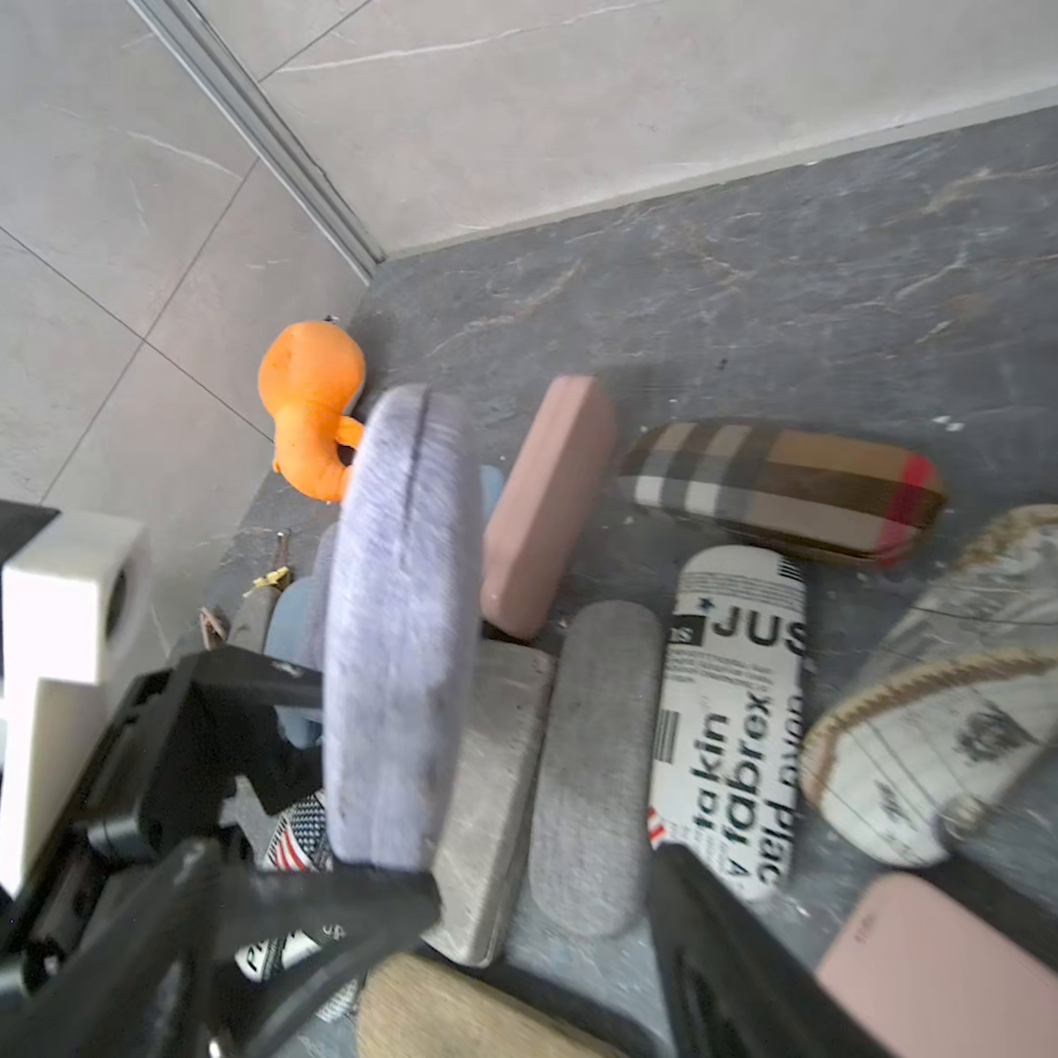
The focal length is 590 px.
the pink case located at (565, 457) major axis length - 16.1 cm
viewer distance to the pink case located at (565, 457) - 37.4 cm
